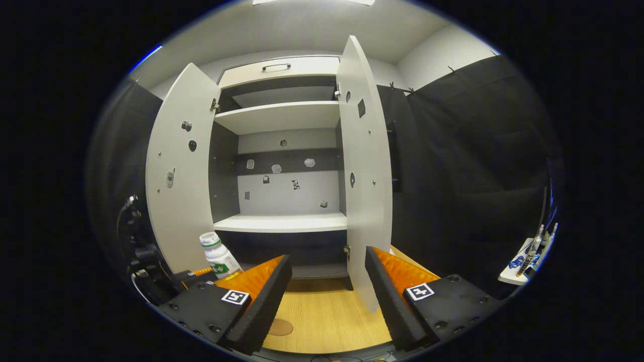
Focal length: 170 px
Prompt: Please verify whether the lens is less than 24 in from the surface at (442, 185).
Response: nope

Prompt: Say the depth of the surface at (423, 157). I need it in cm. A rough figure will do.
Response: 103 cm

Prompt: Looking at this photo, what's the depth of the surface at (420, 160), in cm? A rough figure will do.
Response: 102 cm

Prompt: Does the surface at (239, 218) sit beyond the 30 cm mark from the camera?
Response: yep

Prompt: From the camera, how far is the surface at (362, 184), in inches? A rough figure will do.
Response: 14 in

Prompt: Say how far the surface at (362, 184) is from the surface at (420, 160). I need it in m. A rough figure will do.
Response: 0.94 m

